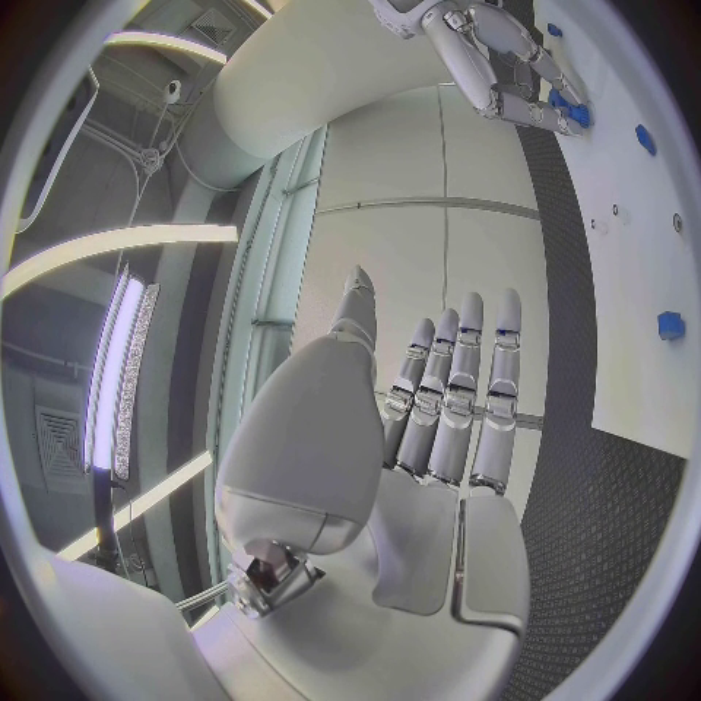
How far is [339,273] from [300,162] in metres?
1.92

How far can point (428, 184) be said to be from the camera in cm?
94.8

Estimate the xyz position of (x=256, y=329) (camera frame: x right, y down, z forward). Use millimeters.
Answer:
(-1134, -238, 2118)

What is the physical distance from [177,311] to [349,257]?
1.48m

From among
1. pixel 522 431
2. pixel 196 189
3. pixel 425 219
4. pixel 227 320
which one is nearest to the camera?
pixel 522 431

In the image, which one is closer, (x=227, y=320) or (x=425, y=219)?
(x=425, y=219)

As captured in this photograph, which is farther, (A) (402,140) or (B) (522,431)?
(A) (402,140)

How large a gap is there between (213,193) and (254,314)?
1.14 m

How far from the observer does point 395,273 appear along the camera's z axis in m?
1.02

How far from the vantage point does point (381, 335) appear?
39.83 inches

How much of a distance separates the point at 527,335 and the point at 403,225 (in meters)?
0.79

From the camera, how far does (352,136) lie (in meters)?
1.21

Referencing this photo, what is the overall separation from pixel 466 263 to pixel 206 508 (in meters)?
2.75

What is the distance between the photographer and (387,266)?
40.88 inches

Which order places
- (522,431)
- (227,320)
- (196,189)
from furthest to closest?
(227,320) > (196,189) > (522,431)

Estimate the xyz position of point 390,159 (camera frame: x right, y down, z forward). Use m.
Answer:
(0.237, -1.034, 1.062)

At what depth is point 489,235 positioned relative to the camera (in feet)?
2.62

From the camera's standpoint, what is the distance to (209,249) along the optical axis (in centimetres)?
145.8

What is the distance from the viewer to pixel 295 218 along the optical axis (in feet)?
6.67

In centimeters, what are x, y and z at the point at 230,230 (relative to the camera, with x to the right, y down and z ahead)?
(-93.5, -75.2, 120.6)

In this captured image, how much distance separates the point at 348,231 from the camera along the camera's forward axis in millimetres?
1176

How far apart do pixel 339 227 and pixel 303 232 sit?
0.96 meters

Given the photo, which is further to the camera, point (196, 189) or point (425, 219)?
point (196, 189)
